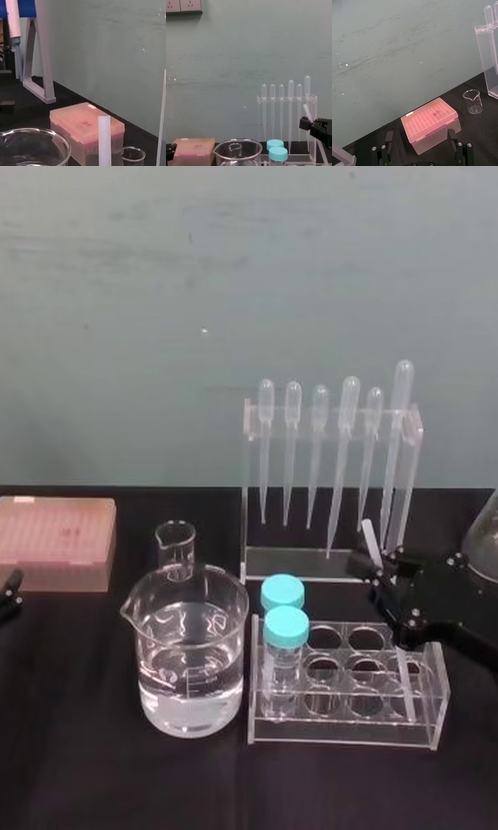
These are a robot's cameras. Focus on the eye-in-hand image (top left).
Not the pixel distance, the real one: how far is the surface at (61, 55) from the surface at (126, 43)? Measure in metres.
roughly 0.490 metres
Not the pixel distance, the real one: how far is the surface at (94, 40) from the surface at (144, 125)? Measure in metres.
roughly 0.389 metres
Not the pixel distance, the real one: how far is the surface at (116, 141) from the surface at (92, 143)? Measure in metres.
roughly 0.048 metres
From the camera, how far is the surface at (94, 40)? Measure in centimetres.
roughly 115.5 centimetres
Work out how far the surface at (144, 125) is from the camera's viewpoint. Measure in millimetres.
roughly 986 millimetres
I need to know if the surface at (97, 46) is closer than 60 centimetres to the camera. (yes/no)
no
